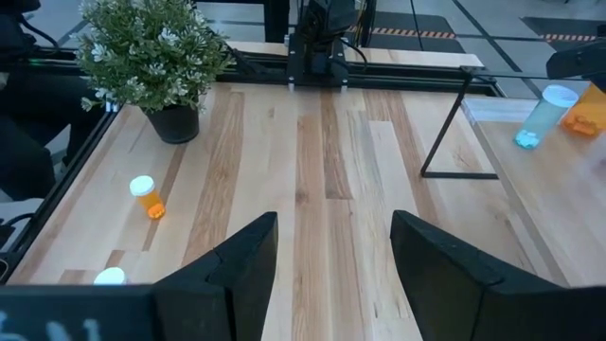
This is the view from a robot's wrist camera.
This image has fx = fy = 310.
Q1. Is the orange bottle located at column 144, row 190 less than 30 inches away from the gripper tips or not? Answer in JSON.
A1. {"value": true}

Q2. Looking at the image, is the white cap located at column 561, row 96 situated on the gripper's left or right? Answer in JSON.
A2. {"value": "right"}

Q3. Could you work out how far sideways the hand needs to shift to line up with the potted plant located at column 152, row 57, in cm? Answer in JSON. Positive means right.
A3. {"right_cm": -19.8}

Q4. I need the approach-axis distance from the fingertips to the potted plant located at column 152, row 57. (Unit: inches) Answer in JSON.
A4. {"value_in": 11.9}

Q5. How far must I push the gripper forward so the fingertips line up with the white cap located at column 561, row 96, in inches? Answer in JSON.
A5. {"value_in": 7.5}

